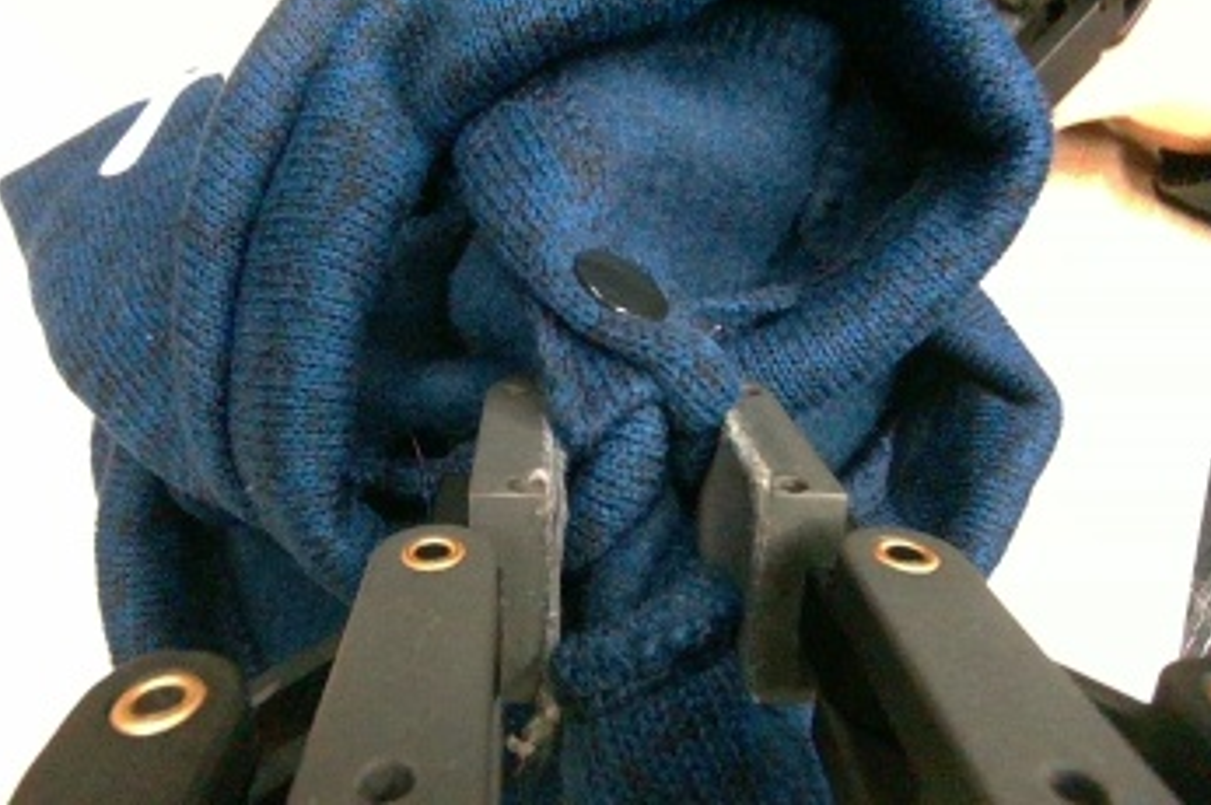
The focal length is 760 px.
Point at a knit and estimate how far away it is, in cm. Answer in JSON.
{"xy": [586, 229], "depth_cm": 9.3}
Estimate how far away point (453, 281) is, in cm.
10.2
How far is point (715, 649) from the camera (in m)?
0.085
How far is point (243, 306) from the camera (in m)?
0.090
